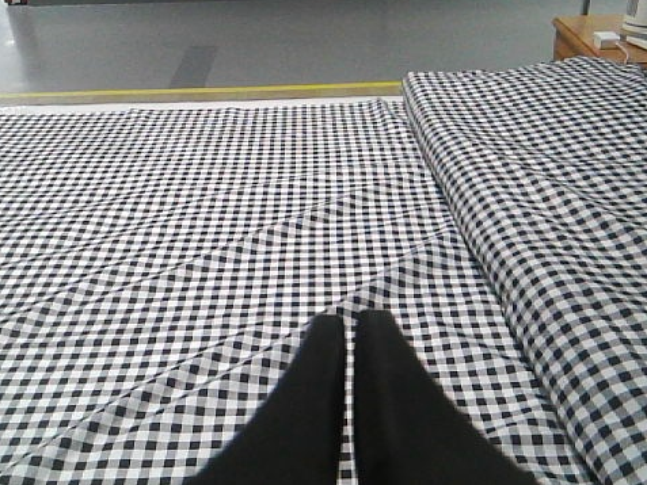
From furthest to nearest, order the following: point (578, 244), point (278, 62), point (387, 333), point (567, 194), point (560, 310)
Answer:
point (278, 62)
point (567, 194)
point (578, 244)
point (560, 310)
point (387, 333)

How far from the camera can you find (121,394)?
2.452 feet

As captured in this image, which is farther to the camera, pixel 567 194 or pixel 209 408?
pixel 567 194

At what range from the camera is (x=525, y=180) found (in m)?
0.949

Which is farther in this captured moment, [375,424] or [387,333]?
[387,333]

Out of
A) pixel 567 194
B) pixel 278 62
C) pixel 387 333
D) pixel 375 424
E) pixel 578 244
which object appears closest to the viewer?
pixel 375 424

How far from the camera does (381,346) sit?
104 millimetres

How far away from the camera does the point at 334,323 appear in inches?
4.33

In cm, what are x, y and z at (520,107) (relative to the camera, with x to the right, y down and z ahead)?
(35.9, -24.6, 119.6)

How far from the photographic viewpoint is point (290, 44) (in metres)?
3.752

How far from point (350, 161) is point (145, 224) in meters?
0.379

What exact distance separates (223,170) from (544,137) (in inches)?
22.13

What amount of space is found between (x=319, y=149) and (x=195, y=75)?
229.2cm

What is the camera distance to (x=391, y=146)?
125.9 cm

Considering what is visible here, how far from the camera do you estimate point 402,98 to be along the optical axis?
4.792ft

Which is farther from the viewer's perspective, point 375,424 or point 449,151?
point 449,151

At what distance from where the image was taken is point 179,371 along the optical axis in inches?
30.26

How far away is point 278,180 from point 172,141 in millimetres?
295

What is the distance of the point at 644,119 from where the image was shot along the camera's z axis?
3.556 ft

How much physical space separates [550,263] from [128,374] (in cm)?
49.5

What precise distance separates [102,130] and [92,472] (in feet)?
2.925

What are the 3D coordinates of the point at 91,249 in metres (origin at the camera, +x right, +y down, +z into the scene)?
(-0.340, 0.010, 1.005)

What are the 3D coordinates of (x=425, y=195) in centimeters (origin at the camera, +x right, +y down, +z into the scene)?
(16.7, -7.6, 108.9)
